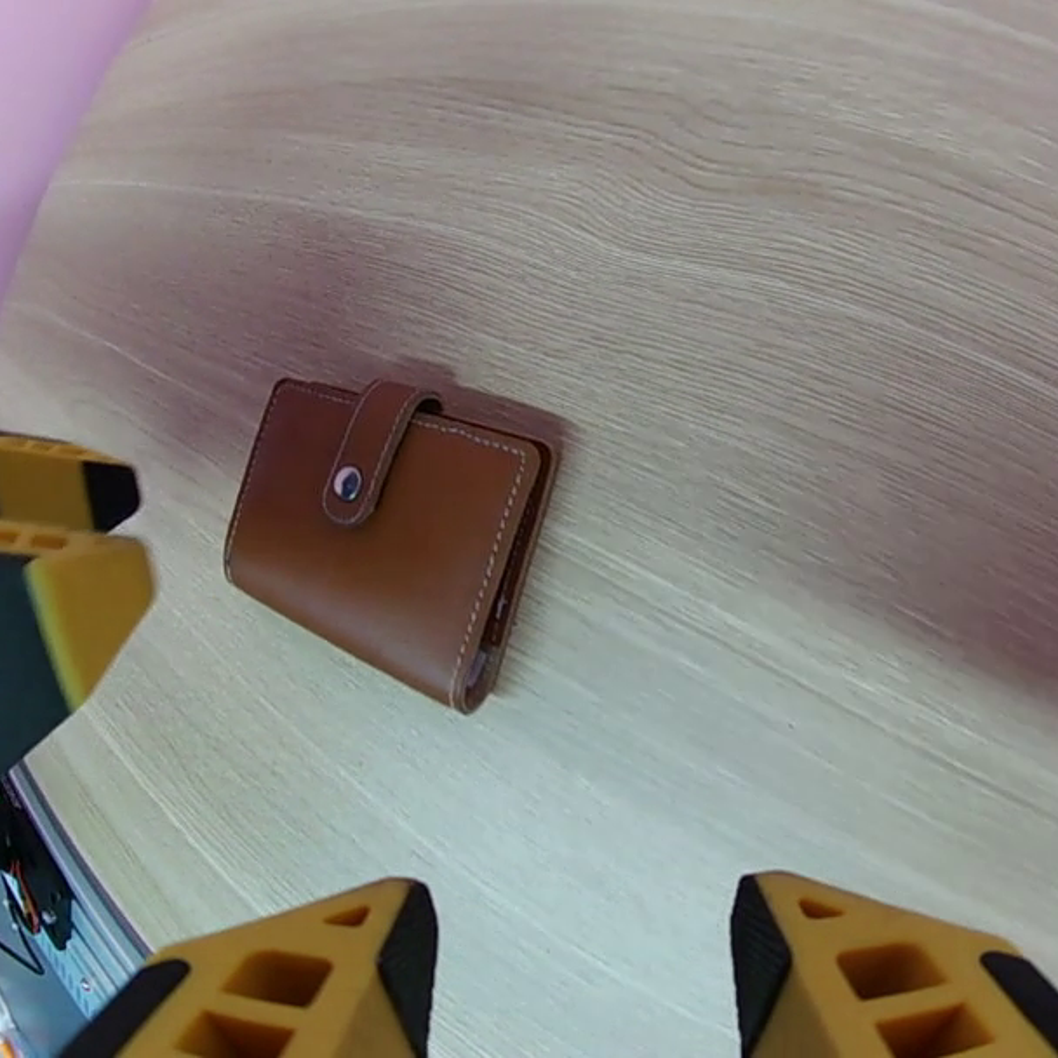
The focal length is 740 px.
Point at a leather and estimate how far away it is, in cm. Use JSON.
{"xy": [397, 559], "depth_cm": 19.7}
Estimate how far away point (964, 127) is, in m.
0.154
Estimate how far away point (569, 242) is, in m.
0.202
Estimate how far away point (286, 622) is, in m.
0.242
